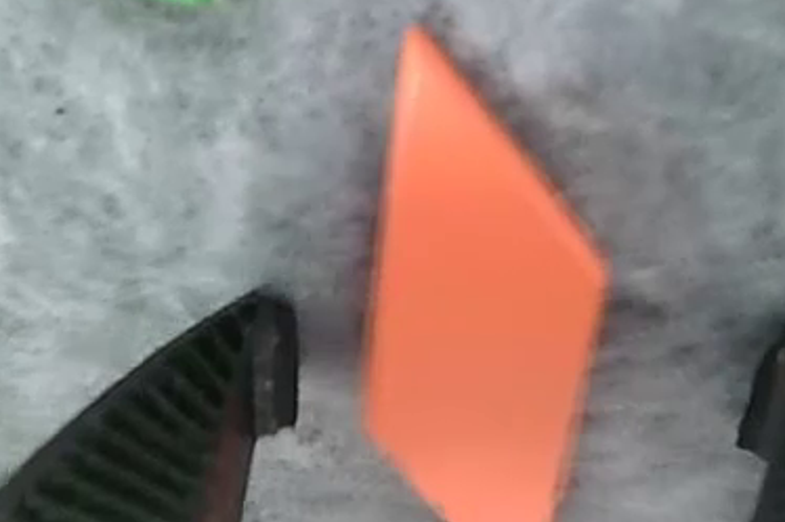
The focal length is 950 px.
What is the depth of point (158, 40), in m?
0.118
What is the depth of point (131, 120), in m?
0.123
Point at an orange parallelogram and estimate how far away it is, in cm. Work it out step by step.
Position in the image: (488, 271)
Edge pixels: (372, 296), (600, 324)
Apparent size = √((600 − 372)² + (324 − 296)²) = 230 px
True size ≈ 2.9 cm
Distance = focal length × true size ÷ apparent size = 950 × 2.9 ÷ 230 = 12.0 cm
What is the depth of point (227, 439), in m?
0.103
